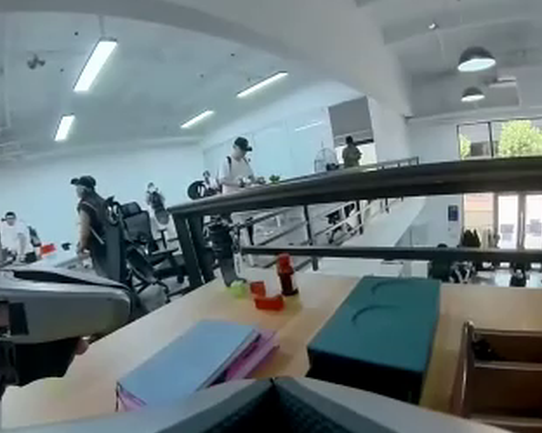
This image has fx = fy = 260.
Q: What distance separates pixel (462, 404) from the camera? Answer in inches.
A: 5.9 in.
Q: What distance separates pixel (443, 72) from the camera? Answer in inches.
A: 199.3 in.
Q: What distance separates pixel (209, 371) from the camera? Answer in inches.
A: 13.4 in.
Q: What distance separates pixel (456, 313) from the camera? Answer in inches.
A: 16.1 in.
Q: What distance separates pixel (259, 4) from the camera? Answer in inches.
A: 72.3 in.
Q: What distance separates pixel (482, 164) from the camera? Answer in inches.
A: 20.5 in.
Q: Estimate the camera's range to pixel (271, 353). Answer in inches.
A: 16.7 in.
